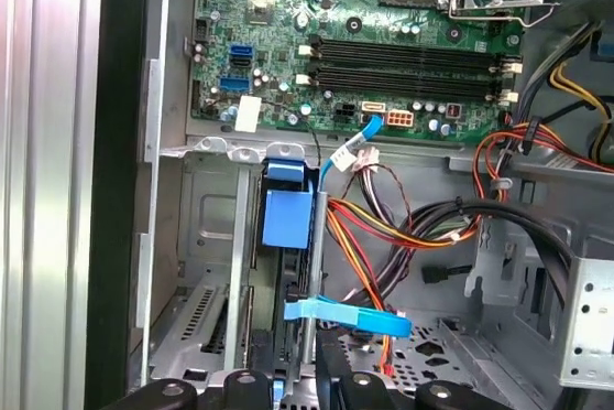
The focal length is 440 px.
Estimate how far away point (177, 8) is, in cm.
28.3
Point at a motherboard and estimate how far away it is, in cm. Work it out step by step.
Position in the image: (324, 21)
Edge pixels: (195, 11), (522, 29)
Size in pixels = sqrt((522 - 195)**2 + (29 - 11)**2) = 327 px
Physical size ~ 24.3 cm
Depth = focal length * physical size / size in pixels = 440 * 24.3 / 327 = 32.7 cm
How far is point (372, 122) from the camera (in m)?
0.287
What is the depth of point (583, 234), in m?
0.238
